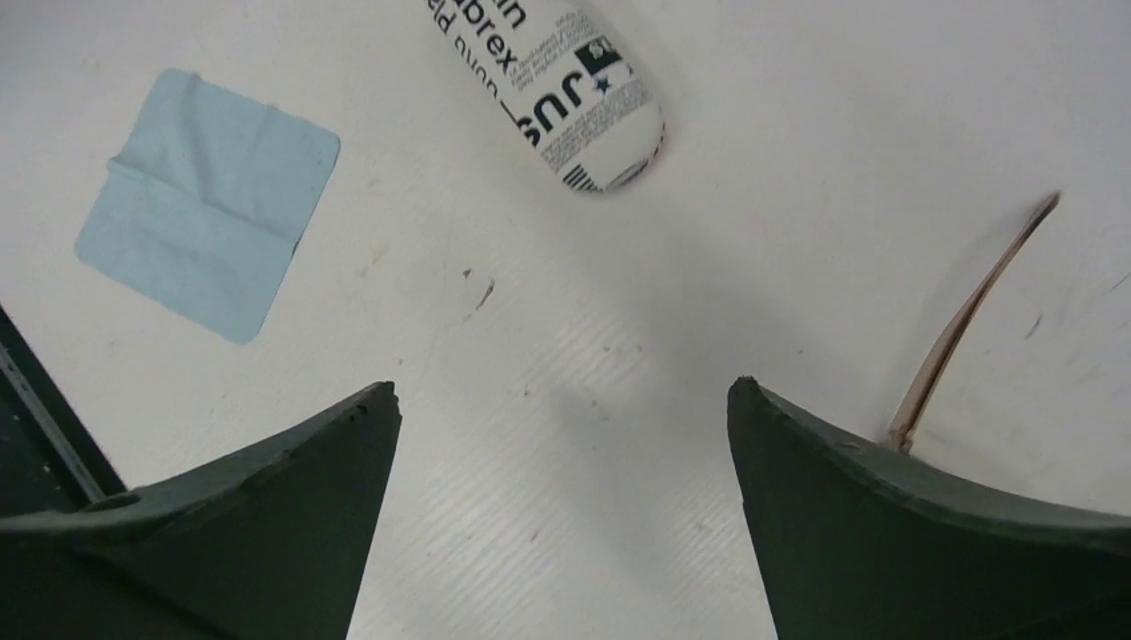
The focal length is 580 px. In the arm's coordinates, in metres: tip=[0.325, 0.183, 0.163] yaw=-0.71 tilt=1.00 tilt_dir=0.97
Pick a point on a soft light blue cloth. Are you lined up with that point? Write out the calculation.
Soft light blue cloth: at (222, 167)
Going straight down, the gripper lands at: (613, 392)
Offset right in the image ≈ -0.234 m
Offset up in the image ≈ 0.135 m
Image right, in the arm's axes = (cos(yaw), sin(yaw)) = (cos(-0.71), sin(-0.71)) = (0.758, -0.652)
Image up, in the arm's axes = (-sin(yaw), cos(yaw)) = (0.652, 0.758)
Move = offset right × image right + offset up × image up = -0.234 × (0.758, -0.652) + 0.135 × (0.652, 0.758) = (-0.089, 0.255) m
New position = tip + move = (0.325, 0.183) + (-0.089, 0.255) = (0.236, 0.438) m
Distance to move = √((-0.089)² + 0.255²) = 0.270 m
Lined up (within 0.02 m)? 0.270 ≥ 0.02, so no
